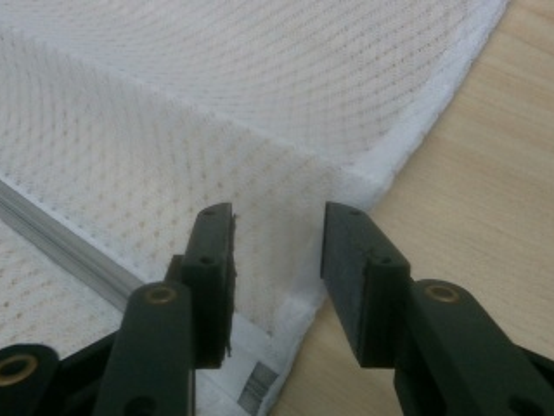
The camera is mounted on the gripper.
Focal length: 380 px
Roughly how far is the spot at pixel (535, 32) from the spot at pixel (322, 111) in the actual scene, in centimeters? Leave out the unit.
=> 8.5
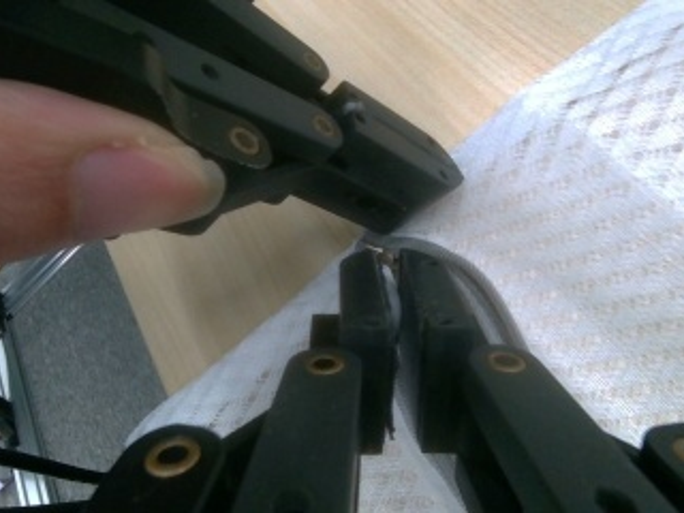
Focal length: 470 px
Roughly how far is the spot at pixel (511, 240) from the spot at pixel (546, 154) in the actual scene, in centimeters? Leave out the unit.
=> 2.5
